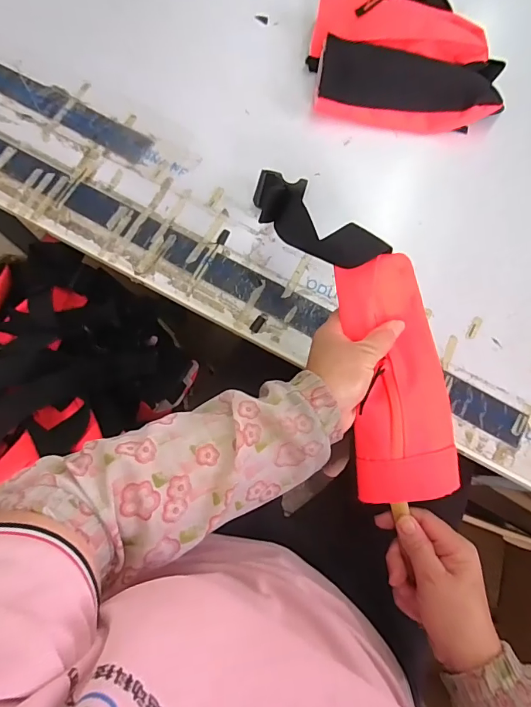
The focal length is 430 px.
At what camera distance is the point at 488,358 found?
48.0cm

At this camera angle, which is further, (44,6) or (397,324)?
(44,6)

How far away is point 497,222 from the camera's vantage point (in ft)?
1.719

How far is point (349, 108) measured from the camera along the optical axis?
1.742 feet

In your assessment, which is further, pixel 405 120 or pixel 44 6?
pixel 44 6

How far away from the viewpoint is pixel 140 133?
0.549 metres

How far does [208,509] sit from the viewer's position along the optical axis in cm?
31.9

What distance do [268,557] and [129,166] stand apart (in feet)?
1.566

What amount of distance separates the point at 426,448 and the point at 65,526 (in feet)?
0.973

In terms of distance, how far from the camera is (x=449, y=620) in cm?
34.4

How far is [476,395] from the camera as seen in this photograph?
0.467 metres

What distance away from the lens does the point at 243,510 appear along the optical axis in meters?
0.349

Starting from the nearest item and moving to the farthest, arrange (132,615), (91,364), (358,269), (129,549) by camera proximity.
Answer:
(132,615), (129,549), (358,269), (91,364)

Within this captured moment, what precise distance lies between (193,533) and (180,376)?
0.391 metres

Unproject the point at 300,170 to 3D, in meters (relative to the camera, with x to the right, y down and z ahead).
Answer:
(0.044, -0.230, 0.535)

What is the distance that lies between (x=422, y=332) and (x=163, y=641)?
31.6 centimetres

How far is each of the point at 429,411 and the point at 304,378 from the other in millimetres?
129

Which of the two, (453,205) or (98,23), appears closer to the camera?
(453,205)

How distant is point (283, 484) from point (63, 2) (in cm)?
72.2

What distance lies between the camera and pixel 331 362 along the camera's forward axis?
1.184 feet

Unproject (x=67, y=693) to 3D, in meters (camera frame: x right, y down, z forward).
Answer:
(-0.075, 0.129, 0.171)

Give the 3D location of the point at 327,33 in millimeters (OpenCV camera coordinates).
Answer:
(81, -412, 540)

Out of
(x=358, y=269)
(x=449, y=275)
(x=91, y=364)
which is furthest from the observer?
(x=91, y=364)
